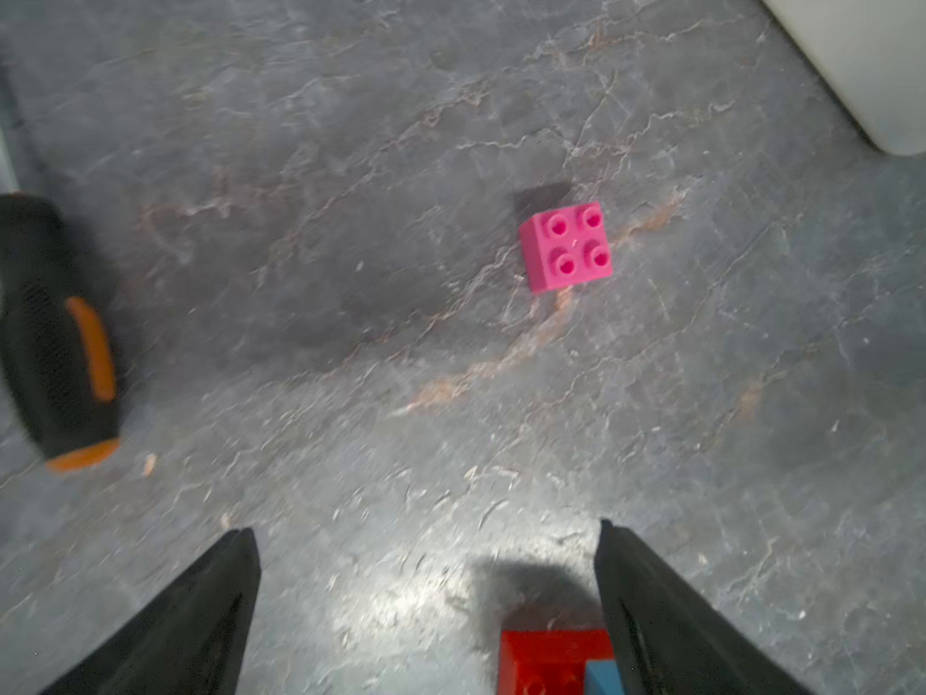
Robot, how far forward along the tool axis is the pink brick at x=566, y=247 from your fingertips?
The pink brick at x=566, y=247: 8.6 centimetres.
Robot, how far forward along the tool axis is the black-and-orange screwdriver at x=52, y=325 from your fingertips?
The black-and-orange screwdriver at x=52, y=325: 3.8 centimetres.
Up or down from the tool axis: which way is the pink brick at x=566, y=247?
The gripper should go up.
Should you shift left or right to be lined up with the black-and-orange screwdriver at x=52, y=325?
From what I can see, left.
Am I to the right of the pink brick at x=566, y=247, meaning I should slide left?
no
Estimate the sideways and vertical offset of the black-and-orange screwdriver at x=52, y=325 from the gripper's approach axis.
Move 10.5 centimetres left and 4.1 centimetres up.
